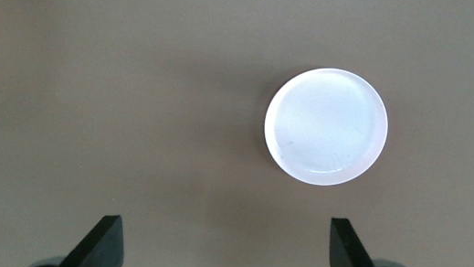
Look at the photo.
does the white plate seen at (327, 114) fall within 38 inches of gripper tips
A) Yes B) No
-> A
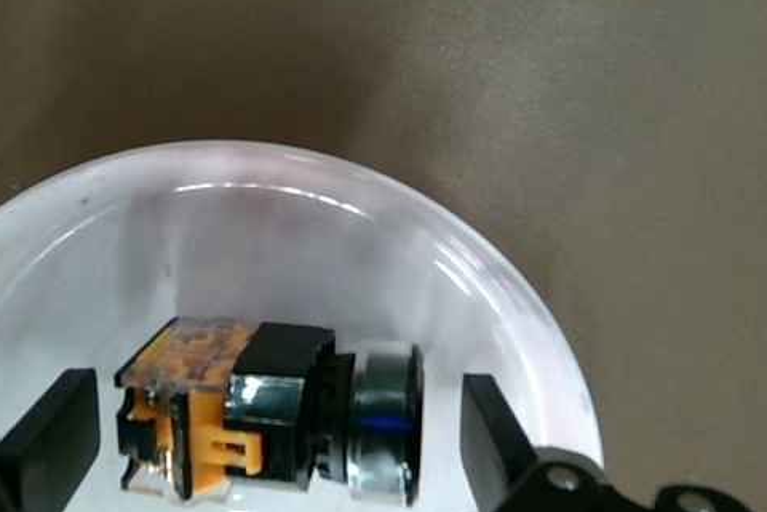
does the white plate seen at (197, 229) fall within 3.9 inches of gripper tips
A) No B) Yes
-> B
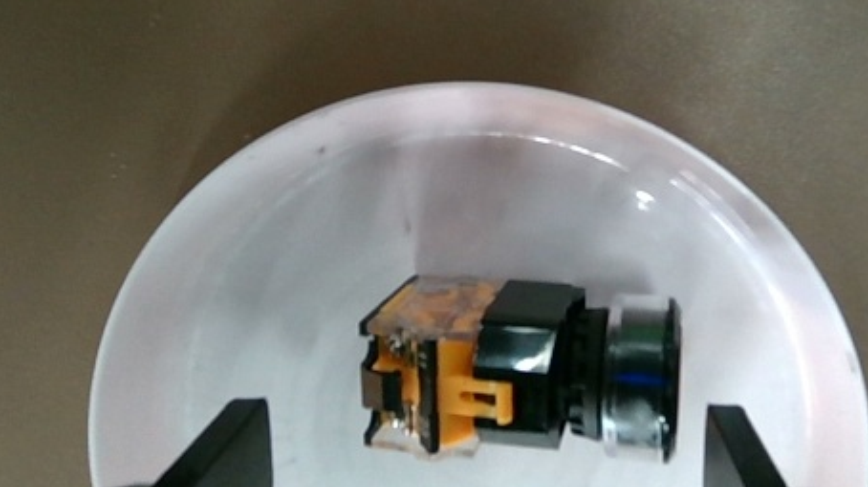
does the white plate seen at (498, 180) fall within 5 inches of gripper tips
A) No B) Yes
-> B
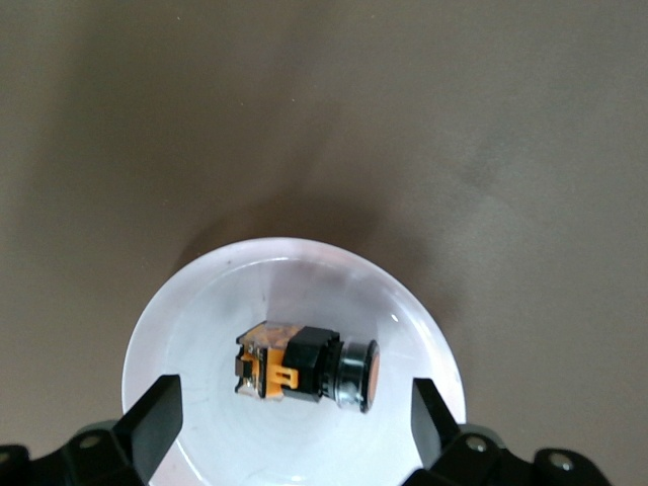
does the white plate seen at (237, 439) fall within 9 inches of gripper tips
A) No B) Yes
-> B
